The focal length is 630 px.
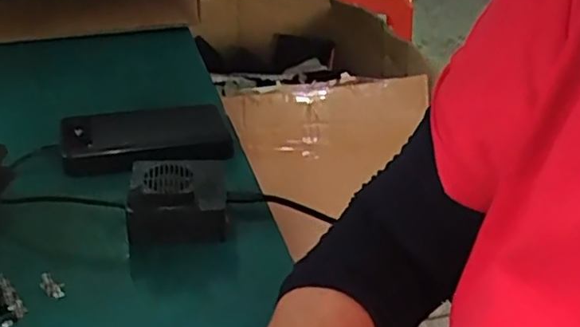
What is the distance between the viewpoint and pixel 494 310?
0.280 m

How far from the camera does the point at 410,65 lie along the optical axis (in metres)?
1.105

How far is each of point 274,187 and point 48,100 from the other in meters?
0.380

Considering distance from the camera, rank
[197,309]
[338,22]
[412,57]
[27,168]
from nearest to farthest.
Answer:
[197,309], [27,168], [412,57], [338,22]

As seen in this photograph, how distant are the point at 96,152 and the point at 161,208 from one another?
0.127 metres

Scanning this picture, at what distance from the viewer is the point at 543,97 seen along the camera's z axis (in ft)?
0.827

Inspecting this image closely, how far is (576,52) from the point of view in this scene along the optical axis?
238 mm

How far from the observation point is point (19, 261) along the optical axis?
0.444 m

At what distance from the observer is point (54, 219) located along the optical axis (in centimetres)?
47.0

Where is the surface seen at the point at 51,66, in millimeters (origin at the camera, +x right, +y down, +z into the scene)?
(-304, -123, 792)

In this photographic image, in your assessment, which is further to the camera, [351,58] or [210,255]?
[351,58]

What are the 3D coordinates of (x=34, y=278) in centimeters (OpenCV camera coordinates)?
(-18.2, 8.2, 44.2)

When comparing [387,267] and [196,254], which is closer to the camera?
[387,267]

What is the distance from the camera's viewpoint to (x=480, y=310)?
0.960ft

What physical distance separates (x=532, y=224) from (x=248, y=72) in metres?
1.169

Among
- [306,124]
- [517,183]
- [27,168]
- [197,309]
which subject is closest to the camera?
[517,183]

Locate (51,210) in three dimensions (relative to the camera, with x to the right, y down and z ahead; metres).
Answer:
(-0.183, 0.036, 0.475)

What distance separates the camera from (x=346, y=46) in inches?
58.02

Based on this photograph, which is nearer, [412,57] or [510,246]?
[510,246]

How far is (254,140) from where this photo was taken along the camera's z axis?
0.981 m

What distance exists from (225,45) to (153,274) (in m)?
0.947

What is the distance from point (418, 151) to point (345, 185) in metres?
0.684

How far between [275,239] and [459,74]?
245 millimetres
